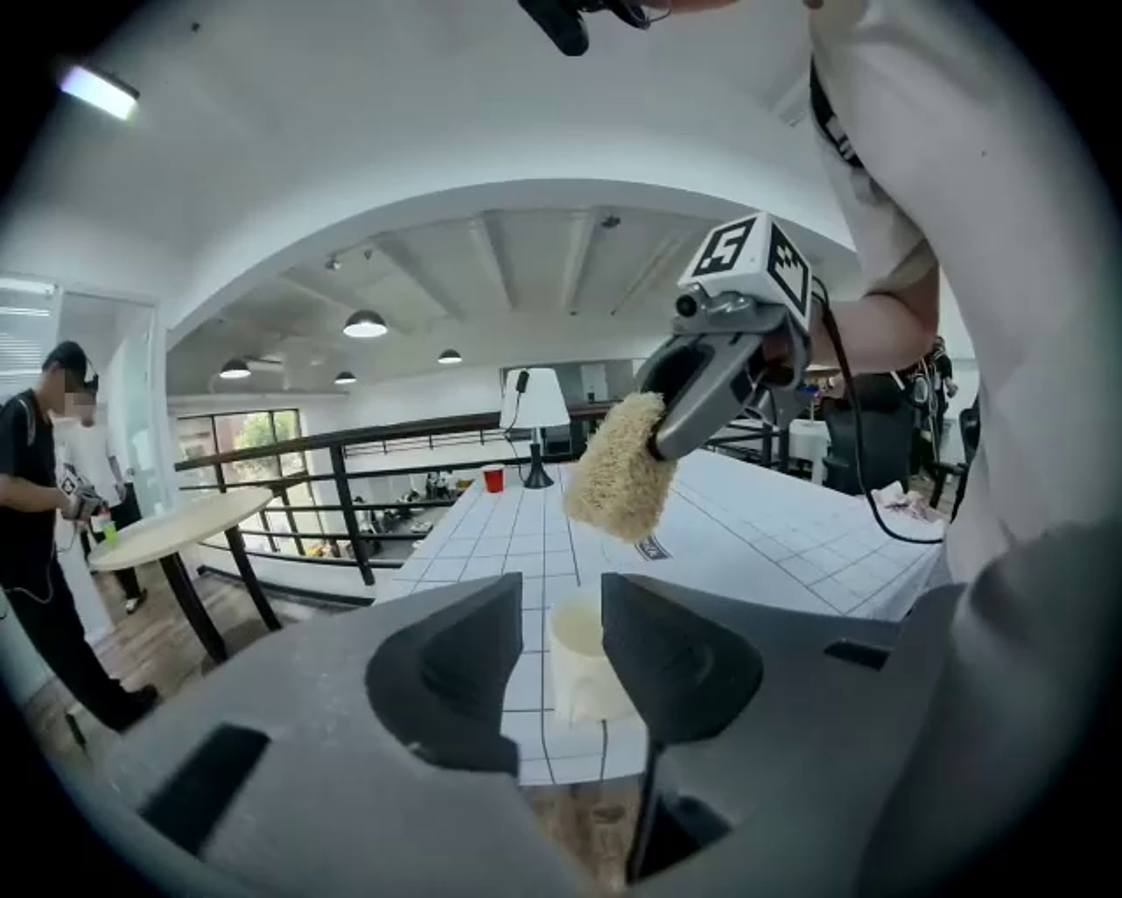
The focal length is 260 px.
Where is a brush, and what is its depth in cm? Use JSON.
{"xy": [617, 491], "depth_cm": 15.2}
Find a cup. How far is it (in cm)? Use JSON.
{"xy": [493, 476], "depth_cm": 78.9}
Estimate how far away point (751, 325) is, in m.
0.145
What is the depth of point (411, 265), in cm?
352.0
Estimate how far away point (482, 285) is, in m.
4.832
